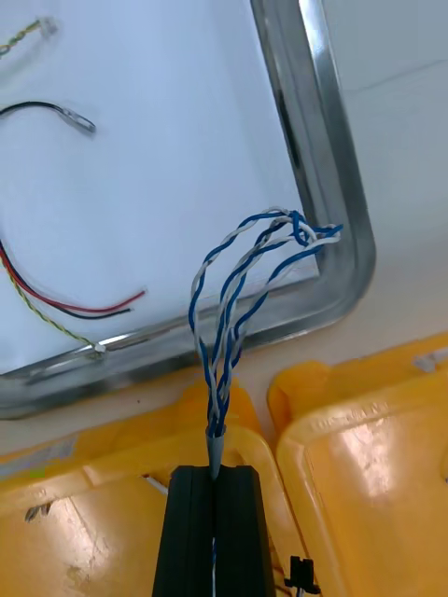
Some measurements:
Operator: Could you figure out which of point (120, 547) and point (265, 298) is farther away?
Options: point (265, 298) | point (120, 547)
Robot: point (120, 547)
Operator: Does point (289, 286) fall at a range of less than 10 cm from the camera?
Options: No | Yes
Robot: No
Operator: Please give distance of point (120, 547) from point (352, 361).
Options: 37.4 cm | 22.2 cm | 63.0 cm | 105.9 cm
Robot: 22.2 cm
Operator: distance from camera to point (191, 92)?
Options: 20.2 cm | 14.0 cm
Robot: 20.2 cm
Operator: How far is point (255, 124) from where the picture was taken?
Options: 38.1 cm | 20.7 cm | 11.2 cm
Robot: 20.7 cm
Operator: What distance is point (404, 262) from the camera at?
Options: 49.0 cm | 11.0 cm | 23.2 cm
Robot: 23.2 cm
Operator: Depth to point (352, 361), please.
Options: 3.1 cm | 12.3 cm | 6.2 cm | 24.6 cm
Robot: 24.6 cm
